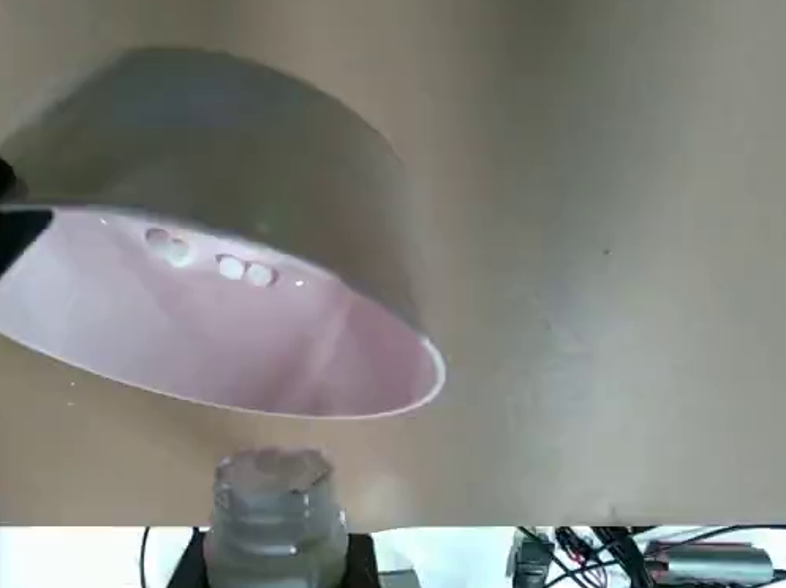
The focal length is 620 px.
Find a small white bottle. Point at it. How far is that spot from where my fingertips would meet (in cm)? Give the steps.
Where the fingertips would meet: at (285, 563), depth ≈ 15.6 cm
Small white bottle: at (277, 536), depth ≈ 12.2 cm
Ahead = object depth - fingertip depth = 12.2 - 15.6 = -3.4 cm
Right of the fingertips ≈ 0.0 cm
Down from the fingertips ≈ -1.6 cm
Total distance = sqrt(ahead^2 + right^2 + down^2) = sqrt((-3.4)^2 + 0.0^2 + (-1.6)^2) = 3.8 cm
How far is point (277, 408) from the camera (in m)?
0.187
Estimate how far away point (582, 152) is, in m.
0.367
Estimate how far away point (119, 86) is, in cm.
11.0
